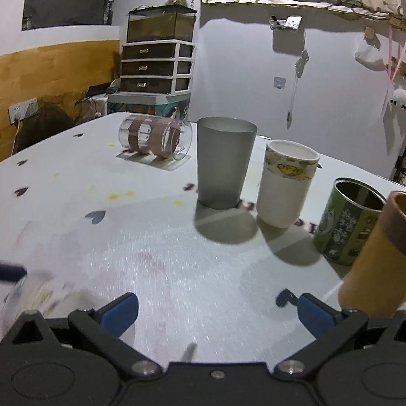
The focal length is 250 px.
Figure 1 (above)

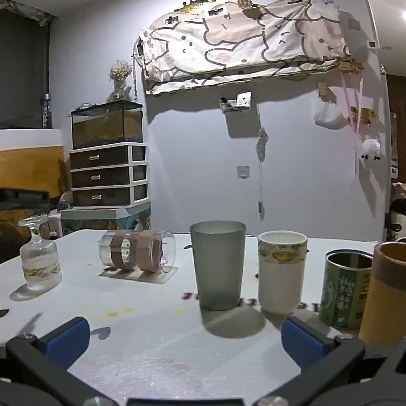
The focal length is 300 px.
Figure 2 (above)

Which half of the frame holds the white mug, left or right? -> right
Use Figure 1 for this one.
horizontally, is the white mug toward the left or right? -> right
